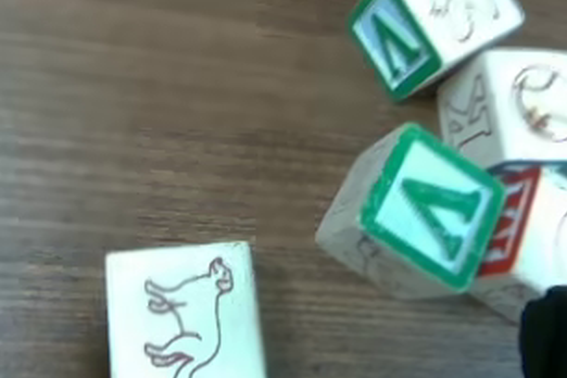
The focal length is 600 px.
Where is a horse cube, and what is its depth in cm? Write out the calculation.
Location: (184, 310)
Opposite edges: (110, 335), (257, 321)
Size in the image = √((257 − 110)² + (335 − 321)²) = 148 px
Actual size ≈ 2.9 cm
Depth = focal length × actual size ÷ size in the image = 600 × 2.9 ÷ 148 = 11.8 cm
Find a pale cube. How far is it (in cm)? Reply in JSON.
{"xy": [517, 108], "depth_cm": 15.4}
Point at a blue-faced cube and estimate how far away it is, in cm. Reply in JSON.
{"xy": [438, 10], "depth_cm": 15.9}
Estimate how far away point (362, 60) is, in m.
0.184
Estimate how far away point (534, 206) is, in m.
0.144
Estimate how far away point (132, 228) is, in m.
0.152
